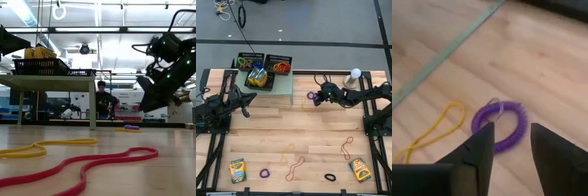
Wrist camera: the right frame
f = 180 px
Distance from camera to point (547,176): does it exceed 20 centimetres? (yes/no)
no

What distance separates point (439,59) from the camera?
~23.0 centimetres

What depth would a depth sensor at the camera report for point (566,13)?
~21.8 centimetres

Quick one: point (441,124) or point (520,128), which is farther out from the camera?
point (441,124)

Say the depth of point (544,71).
~18.8 centimetres

How far does point (495,133) lie from the point of view of this shot?
~16.5 centimetres

What's the distance between point (566,13) and point (439,59)?
~17.2 centimetres

